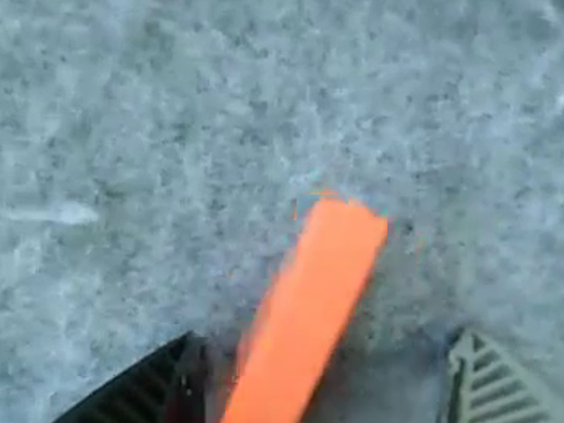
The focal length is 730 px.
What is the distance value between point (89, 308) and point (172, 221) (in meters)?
0.02

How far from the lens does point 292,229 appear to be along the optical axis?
0.11 meters

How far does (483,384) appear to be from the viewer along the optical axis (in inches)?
4.19

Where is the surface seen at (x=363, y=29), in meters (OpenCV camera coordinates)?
(0.011, -0.024, 0.100)

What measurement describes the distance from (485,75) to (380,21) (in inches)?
0.65

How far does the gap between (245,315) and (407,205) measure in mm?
31

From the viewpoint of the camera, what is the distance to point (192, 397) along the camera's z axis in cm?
11.6

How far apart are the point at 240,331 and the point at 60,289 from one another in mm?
29

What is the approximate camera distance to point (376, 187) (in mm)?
108

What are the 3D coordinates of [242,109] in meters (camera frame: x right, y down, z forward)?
(-0.006, -0.014, 0.103)

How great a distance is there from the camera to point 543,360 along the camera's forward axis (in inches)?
4.77

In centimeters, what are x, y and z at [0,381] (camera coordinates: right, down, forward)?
(-4.7, 2.8, 11.9)

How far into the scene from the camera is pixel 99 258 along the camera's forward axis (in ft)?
0.36

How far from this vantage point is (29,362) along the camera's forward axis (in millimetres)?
118

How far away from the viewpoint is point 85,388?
0.394 feet

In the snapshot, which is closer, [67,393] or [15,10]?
[15,10]

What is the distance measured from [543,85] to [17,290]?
0.08m

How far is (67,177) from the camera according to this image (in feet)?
0.35
